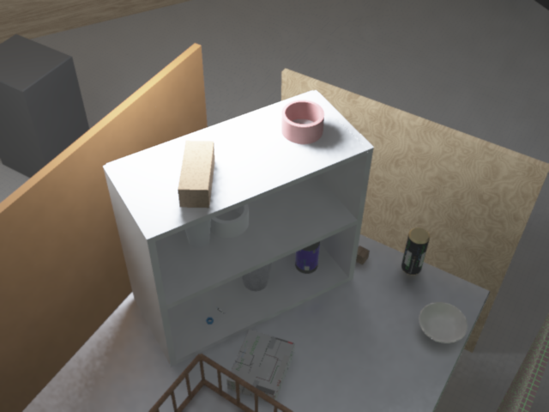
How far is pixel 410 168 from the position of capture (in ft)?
6.61

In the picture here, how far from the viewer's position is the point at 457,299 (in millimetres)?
1733

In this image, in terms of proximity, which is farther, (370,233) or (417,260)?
(370,233)

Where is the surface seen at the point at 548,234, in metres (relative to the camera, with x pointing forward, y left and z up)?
(2.794, -1.117, -0.117)

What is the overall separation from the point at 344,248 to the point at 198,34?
237.5cm

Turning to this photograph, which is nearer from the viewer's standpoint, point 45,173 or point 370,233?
point 45,173

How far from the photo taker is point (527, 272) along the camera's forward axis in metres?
2.66

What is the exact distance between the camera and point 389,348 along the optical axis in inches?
64.22

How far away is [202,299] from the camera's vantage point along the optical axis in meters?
1.70

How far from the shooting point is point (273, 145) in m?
1.44

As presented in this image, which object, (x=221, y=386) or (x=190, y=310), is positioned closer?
(x=221, y=386)

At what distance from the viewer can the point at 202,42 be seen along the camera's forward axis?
3.71m

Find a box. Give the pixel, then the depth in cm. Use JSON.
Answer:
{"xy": [196, 174], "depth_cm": 130.8}

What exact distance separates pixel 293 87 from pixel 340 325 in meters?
0.76

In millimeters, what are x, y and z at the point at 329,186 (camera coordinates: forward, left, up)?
(1659, -134, 47)

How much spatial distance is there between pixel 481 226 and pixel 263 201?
2.423ft

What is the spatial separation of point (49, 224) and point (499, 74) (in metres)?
2.73

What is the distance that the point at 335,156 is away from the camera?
1.42 meters
